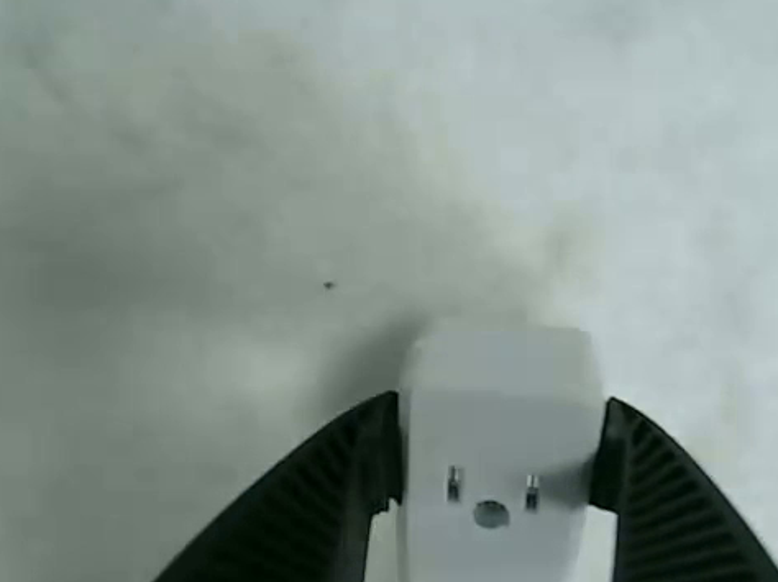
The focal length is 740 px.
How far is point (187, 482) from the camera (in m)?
0.165
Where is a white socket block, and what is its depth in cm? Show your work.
Pixel: (494, 495)
Opposite edges: (405, 474), (587, 485)
Apparent size = sqrt((587 - 405)**2 + (485 - 474)**2) = 182 px
Physical size ~ 3.1 cm
Distance from the camera = focal length * physical size / apparent size = 740 * 3.1 / 182 = 12.6 cm
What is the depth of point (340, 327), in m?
0.150
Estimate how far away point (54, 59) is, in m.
0.132
